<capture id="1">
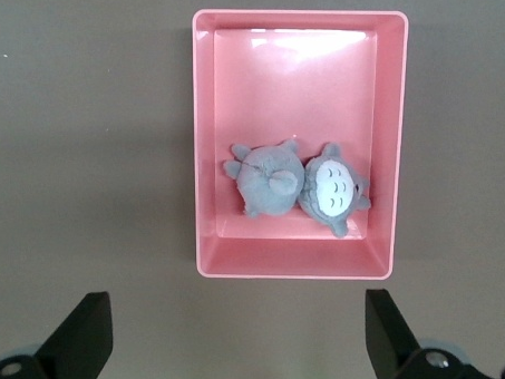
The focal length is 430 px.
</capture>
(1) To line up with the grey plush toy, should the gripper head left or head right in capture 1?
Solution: right
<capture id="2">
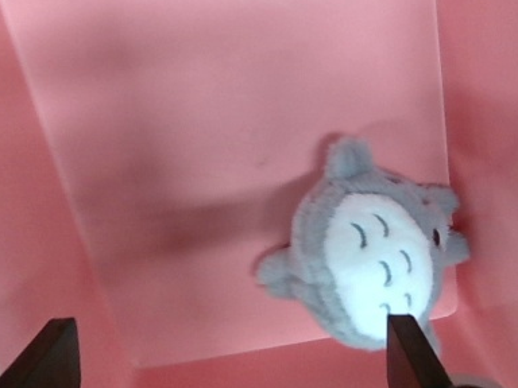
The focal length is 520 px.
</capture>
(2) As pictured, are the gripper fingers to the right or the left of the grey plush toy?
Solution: left
